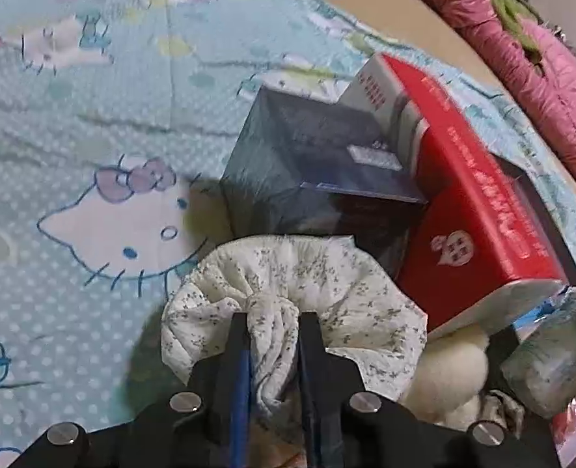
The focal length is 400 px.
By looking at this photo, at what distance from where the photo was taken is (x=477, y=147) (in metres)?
0.220

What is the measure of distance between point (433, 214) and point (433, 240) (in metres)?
0.013

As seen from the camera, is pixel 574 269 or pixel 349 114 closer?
pixel 349 114

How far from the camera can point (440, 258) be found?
18.1cm

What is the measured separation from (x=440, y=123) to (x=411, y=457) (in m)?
0.193

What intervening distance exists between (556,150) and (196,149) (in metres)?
0.866

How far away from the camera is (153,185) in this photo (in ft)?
0.650

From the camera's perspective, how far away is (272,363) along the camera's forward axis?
4.21 inches

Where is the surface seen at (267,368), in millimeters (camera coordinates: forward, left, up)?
(106, 6, -37)

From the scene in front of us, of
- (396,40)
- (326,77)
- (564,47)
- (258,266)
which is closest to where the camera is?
(258,266)

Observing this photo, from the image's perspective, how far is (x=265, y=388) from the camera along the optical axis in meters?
0.102

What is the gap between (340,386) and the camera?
88 millimetres

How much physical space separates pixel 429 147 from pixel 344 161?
0.053 meters

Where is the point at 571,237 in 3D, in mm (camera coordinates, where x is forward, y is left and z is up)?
(486, -422, -9)

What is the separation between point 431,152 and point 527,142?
0.544 meters

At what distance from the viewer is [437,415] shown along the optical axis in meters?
0.163

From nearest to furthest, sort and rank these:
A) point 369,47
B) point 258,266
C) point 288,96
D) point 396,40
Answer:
point 258,266 < point 288,96 < point 369,47 < point 396,40

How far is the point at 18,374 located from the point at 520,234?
0.749 feet

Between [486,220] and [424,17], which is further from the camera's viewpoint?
[424,17]

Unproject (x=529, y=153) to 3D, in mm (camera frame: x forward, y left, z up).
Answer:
(580, -411, 134)

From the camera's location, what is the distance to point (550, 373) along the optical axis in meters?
0.156

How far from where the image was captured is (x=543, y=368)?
0.522 feet

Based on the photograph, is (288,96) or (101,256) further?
(288,96)
